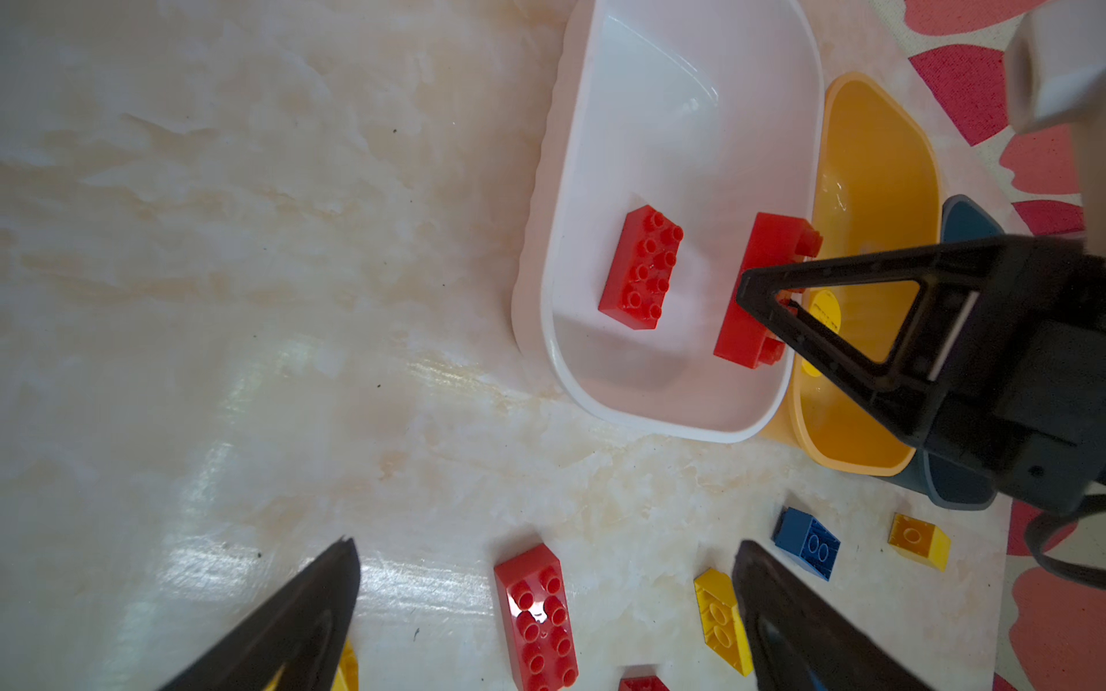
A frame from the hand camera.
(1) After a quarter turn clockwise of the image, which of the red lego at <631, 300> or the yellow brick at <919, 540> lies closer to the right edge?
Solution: the red lego
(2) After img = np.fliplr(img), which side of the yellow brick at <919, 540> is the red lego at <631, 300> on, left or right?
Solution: right
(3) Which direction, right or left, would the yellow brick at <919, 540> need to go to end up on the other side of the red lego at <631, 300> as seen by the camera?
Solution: left
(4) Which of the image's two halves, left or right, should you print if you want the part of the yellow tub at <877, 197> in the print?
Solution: right
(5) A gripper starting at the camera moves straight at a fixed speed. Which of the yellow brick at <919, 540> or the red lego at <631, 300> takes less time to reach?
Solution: the red lego
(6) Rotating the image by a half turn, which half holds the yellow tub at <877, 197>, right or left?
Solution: left
